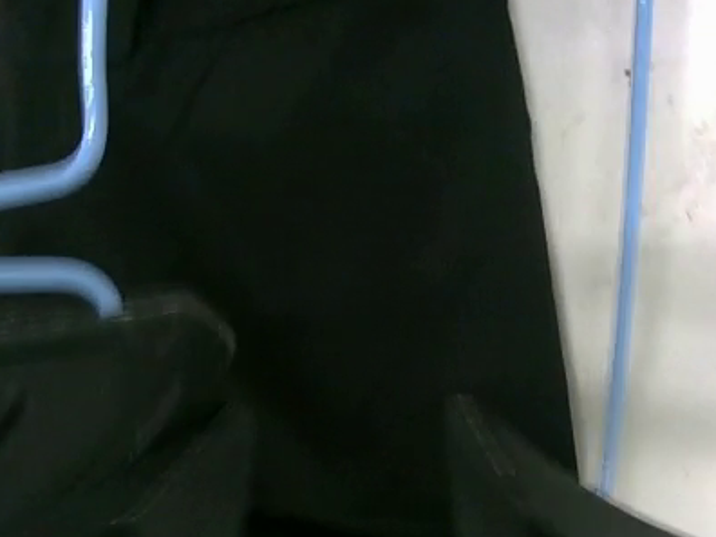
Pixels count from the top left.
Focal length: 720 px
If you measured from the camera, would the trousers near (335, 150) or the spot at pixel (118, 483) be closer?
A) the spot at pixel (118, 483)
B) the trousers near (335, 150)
A
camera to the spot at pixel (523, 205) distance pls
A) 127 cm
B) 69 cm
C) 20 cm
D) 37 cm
C
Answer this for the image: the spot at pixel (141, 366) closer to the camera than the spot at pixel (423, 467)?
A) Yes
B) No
A
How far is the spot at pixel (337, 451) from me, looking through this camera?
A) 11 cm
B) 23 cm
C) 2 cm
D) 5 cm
B
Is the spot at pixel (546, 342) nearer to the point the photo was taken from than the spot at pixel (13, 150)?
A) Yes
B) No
A
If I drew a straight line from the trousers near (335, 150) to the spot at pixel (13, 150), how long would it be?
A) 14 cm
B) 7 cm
A
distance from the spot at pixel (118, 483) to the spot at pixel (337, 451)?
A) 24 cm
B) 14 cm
B
